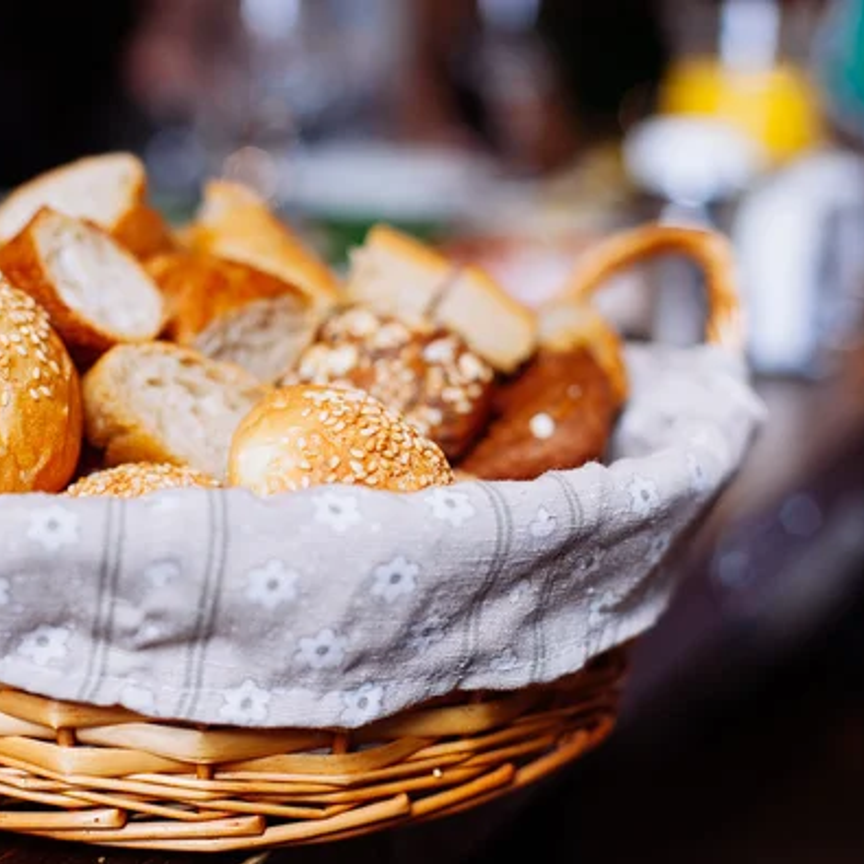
The baguette slice seen at (x=440, y=296): how long?
=> 7.4cm
Need to know the nearer one: the basket handle seen at (x=668, y=246) or the white cloth liner seen at (x=230, y=565).
=> the white cloth liner
how wide would u say the sliced bread piece seen at (x=167, y=405) is
=> 5.1cm
how far is it the sliced bread piece seen at (x=167, y=405) to the basket handle seen at (x=668, y=246)
=> 20.2cm
